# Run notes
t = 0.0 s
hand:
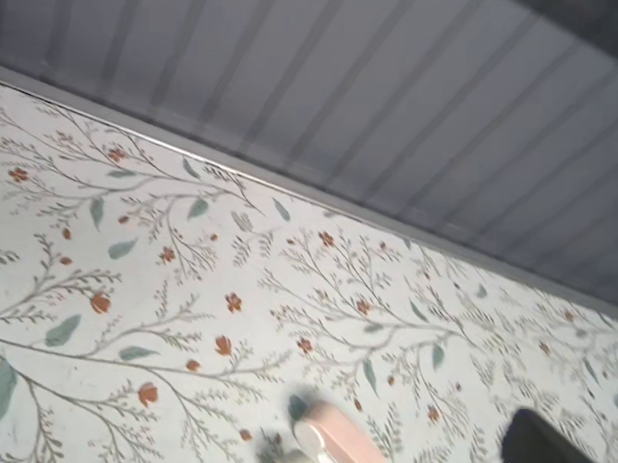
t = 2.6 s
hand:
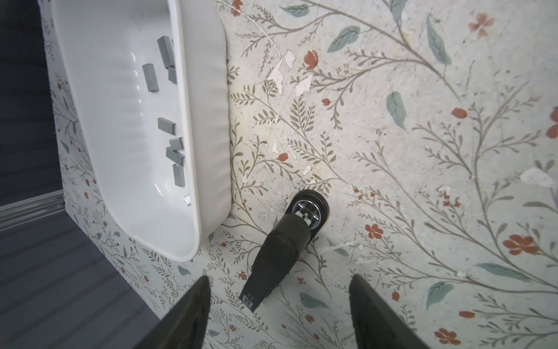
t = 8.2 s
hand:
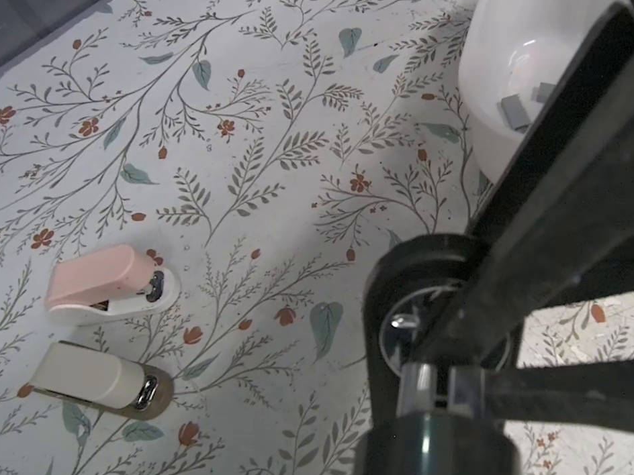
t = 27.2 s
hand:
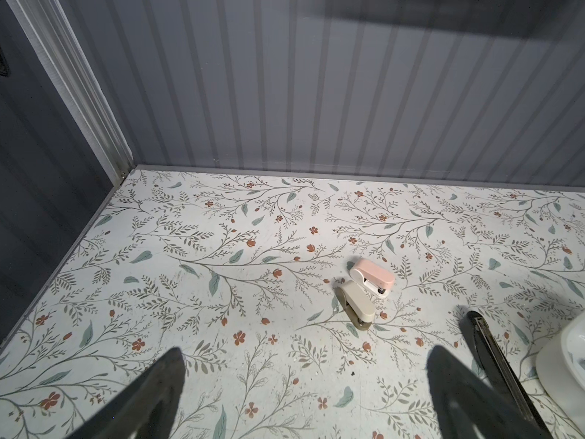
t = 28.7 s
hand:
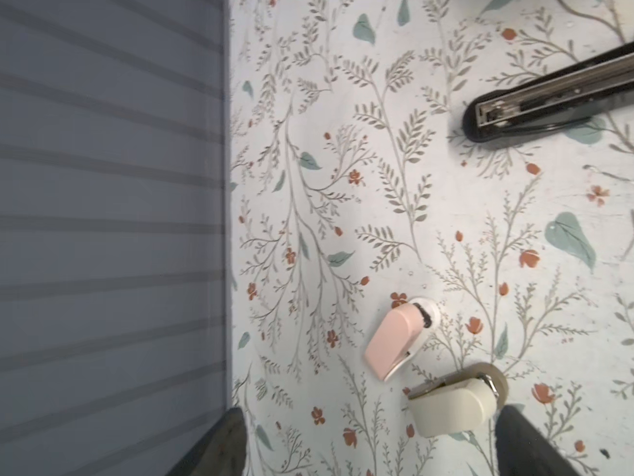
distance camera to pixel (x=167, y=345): 42 cm
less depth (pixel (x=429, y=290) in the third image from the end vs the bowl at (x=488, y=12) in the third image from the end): Pixel (x=429, y=290) in the third image from the end
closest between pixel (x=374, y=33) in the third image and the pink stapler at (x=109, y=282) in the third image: The pink stapler at (x=109, y=282) in the third image
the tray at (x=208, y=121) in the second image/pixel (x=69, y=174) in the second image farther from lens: Pixel (x=69, y=174) in the second image
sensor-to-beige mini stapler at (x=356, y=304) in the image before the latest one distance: 33 cm
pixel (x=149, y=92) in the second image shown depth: 24 cm
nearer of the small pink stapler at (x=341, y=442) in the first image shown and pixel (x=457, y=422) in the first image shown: The small pink stapler at (x=341, y=442) in the first image shown
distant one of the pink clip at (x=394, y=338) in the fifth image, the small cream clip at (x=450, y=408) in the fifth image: The pink clip
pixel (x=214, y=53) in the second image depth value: 16 cm
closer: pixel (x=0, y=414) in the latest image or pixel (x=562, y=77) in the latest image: Pixel (x=562, y=77) in the latest image
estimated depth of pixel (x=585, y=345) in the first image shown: 72 cm
